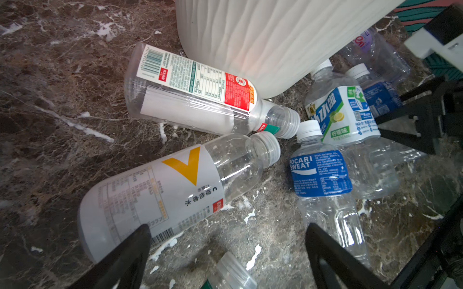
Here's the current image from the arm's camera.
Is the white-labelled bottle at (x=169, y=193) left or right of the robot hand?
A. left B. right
A
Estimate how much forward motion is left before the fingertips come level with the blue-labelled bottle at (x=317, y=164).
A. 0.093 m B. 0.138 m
A
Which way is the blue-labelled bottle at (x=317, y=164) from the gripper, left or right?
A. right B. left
A
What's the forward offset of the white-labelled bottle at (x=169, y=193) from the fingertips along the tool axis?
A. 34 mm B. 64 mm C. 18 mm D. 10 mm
A
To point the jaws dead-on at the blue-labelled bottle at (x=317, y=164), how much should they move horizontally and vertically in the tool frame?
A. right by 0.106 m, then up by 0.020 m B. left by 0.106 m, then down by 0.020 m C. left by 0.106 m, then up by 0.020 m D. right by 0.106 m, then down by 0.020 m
D
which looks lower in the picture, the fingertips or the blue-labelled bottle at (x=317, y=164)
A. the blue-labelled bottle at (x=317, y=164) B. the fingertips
B
